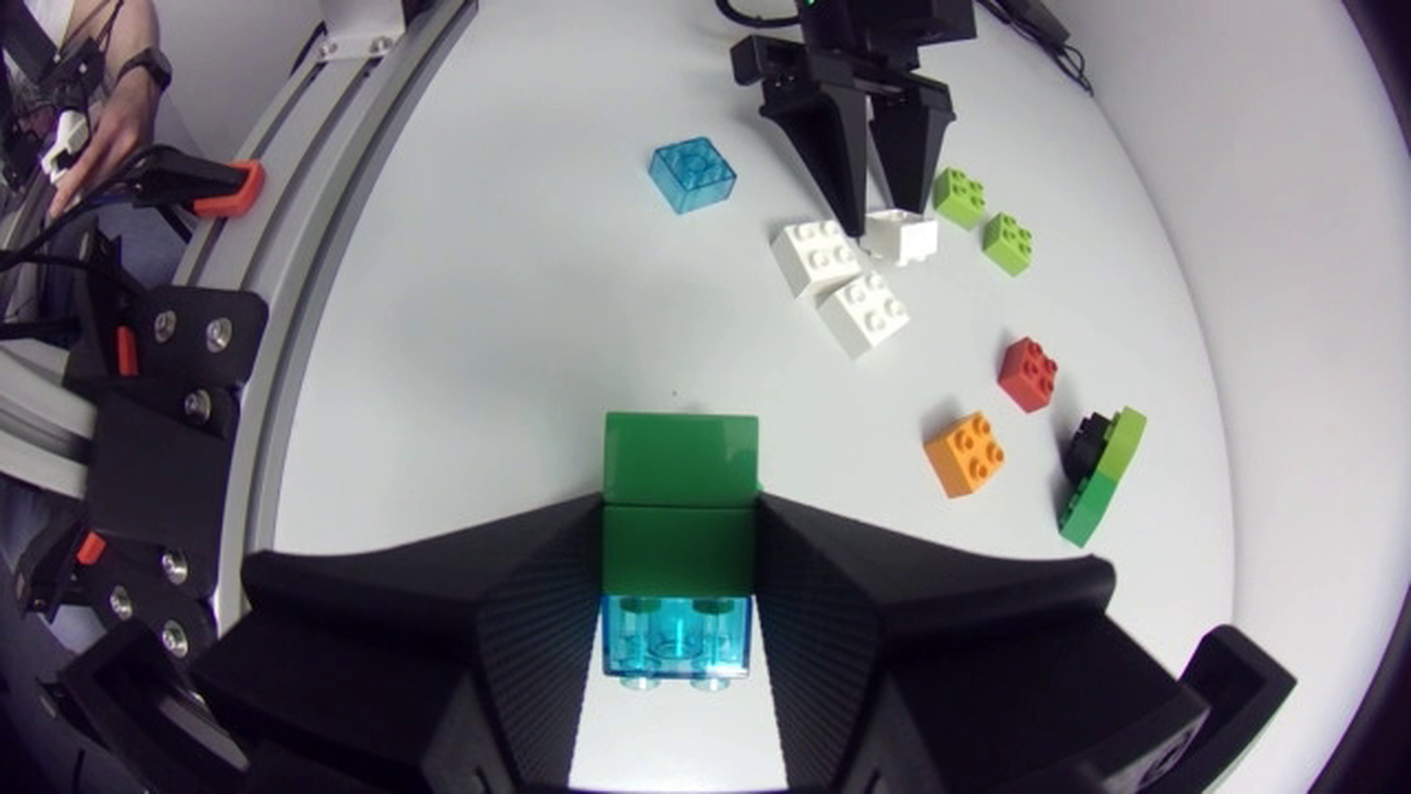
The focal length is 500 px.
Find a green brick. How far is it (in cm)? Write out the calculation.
Pixel: (682, 490)
Edges: (605, 460), (757, 460)
Apparent size = 757 − 605 = 152 px
True size ≈ 3.1 cm
Depth = focal length × true size ÷ apparent size = 500 × 3.1 ÷ 152 = 10.2 cm
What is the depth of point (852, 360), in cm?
23.5
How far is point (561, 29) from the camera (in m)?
0.283
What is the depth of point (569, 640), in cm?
7.4
